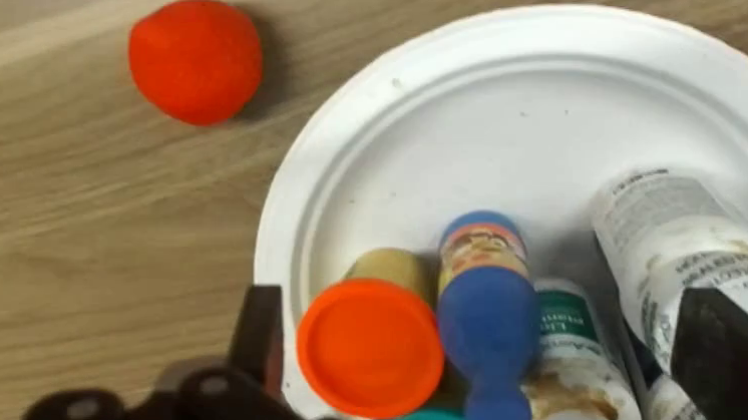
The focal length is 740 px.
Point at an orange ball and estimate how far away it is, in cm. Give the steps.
Pixel: (195, 57)
Opposite edges: (135, 82), (259, 41)
Apparent span = √((259 - 135)² + (82 - 41)²) = 131 px
Real span ≈ 4.3 cm
Depth = focal length × real span / apparent span = 740 × 4.3 / 131 = 24.3 cm
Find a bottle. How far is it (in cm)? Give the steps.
Pixel: (488, 313)
Opposite edges: (439, 329), (537, 329)
Apparent span = 537 - 439 = 98 px
Real span ≈ 2.9 cm
Depth = focal length × real span / apparent span = 740 × 2.9 / 98 = 21.9 cm
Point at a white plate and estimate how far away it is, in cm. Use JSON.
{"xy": [542, 97], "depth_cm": 26.3}
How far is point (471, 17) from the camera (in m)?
0.26
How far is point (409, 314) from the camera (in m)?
0.24
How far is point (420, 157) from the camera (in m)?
0.28
